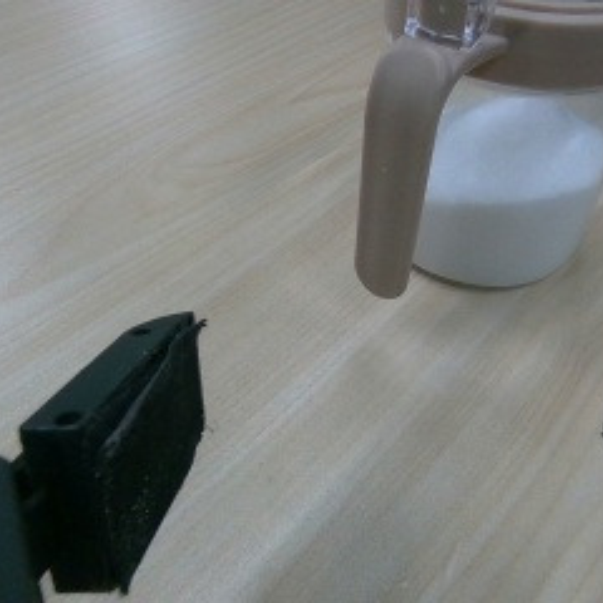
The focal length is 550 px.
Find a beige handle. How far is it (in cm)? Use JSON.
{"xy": [420, 69], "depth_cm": 11.7}
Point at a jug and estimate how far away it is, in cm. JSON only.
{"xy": [488, 157], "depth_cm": 15.4}
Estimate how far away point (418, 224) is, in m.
0.142
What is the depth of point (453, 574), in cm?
13.3
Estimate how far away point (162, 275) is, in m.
0.194
